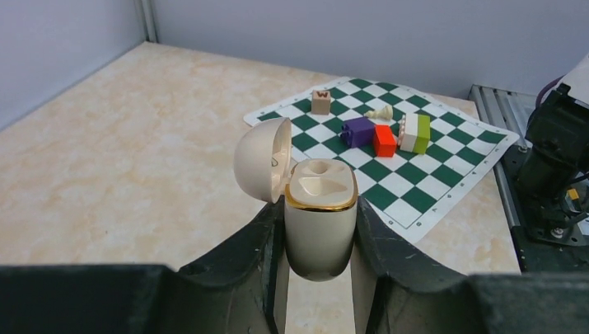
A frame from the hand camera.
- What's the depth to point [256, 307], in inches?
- 2.7 in
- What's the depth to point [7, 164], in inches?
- 18.8 in
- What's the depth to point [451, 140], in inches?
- 22.3 in
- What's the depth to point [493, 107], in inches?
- 25.9 in
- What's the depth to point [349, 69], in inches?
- 30.4 in
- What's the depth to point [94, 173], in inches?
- 18.5 in
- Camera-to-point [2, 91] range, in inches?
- 21.6 in
